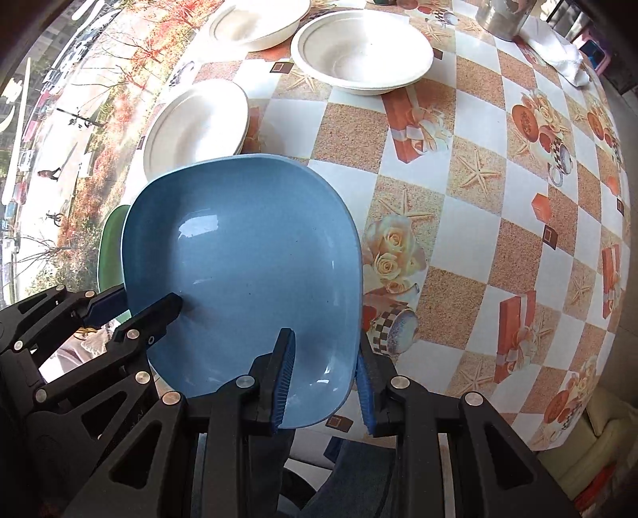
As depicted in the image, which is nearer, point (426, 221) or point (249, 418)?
point (249, 418)

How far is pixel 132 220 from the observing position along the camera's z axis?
12.5 cm

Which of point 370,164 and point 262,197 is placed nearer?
point 262,197

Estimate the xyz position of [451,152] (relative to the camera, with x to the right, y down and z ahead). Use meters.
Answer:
(0.161, -0.140, 0.238)

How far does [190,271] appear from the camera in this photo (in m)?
0.15

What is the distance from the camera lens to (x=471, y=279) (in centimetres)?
23.5

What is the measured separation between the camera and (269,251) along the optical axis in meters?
0.14

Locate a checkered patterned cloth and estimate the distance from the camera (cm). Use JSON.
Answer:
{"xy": [458, 238], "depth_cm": 23.6}

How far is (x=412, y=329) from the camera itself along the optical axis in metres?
0.25

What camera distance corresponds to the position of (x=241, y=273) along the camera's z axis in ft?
0.47

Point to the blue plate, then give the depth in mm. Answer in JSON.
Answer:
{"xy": [247, 259], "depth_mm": 139}

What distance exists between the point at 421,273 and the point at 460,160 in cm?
14.9

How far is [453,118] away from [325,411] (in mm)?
341

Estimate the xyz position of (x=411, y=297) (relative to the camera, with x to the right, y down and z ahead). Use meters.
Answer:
(0.101, 0.032, 0.249)

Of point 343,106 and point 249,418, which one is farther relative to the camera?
point 343,106

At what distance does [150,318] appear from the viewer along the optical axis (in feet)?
0.40

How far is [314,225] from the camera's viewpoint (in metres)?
0.12

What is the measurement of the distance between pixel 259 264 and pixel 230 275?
0.88 inches

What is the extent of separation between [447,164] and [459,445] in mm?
279
